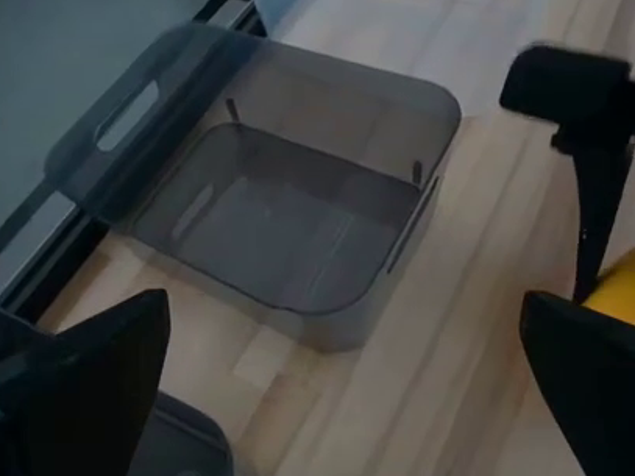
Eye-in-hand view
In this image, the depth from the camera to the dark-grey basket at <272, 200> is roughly 0.335 meters.
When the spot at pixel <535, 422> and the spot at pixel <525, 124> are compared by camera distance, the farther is the spot at pixel <525, 124>.
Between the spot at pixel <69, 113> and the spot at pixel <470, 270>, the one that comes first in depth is the spot at pixel <470, 270>.
